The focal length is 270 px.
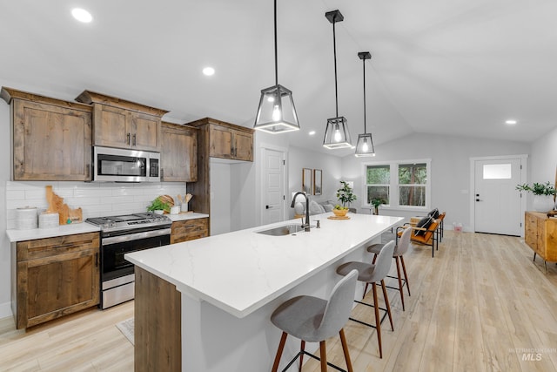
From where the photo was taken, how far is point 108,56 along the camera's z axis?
255cm

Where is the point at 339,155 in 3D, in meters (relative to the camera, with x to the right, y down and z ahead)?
(2.12, -1.05, 9.16)

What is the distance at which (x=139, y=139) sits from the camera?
3.29m

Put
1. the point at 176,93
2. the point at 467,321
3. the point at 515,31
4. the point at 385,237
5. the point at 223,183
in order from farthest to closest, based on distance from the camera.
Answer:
the point at 223,183, the point at 385,237, the point at 176,93, the point at 467,321, the point at 515,31

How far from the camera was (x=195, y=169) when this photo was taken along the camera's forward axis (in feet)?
13.4

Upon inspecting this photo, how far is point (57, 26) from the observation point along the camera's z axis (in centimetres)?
217

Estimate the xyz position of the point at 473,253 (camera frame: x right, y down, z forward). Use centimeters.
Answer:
(374, 129, 511)

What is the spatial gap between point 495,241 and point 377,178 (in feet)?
11.6

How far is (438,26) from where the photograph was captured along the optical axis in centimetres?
236

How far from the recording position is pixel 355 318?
2.66 meters

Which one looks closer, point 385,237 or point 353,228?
point 353,228

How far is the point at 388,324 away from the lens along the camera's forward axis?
255 centimetres

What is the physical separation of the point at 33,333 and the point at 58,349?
18.4 inches

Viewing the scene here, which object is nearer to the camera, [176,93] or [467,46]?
[467,46]

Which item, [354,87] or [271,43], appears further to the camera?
[354,87]

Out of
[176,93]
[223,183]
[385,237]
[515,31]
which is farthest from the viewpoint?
[223,183]

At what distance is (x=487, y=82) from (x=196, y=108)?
3825mm

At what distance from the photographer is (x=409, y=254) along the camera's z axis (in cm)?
501

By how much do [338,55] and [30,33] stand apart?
10.2 ft

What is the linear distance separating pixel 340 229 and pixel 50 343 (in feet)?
9.06

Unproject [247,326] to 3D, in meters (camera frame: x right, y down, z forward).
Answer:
(-0.17, 0.79, 1.49)

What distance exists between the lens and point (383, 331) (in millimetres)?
2432

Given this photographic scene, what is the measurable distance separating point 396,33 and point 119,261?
3.79 meters
